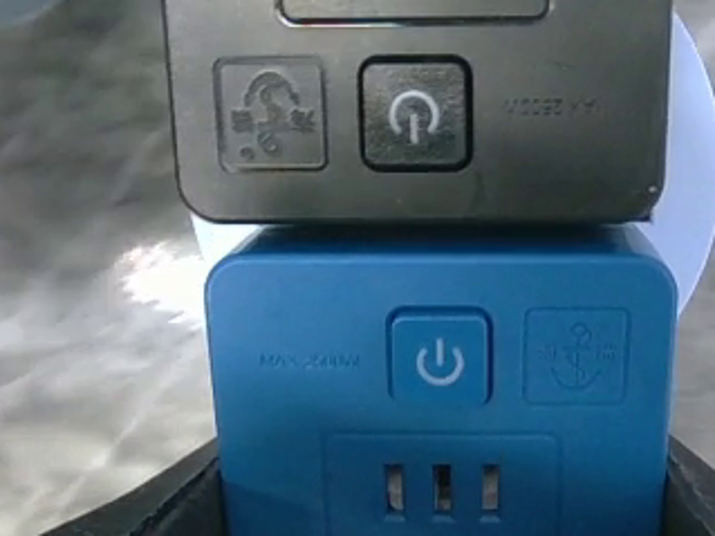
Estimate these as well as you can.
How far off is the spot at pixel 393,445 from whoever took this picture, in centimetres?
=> Around 11.3 centimetres.
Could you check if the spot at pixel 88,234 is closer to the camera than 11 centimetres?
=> Nope.
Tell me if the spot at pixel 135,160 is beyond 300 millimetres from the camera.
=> Nope.
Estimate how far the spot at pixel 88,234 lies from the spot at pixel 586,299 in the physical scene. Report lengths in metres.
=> Around 0.135 metres.
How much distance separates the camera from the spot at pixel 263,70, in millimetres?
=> Around 108 millimetres.
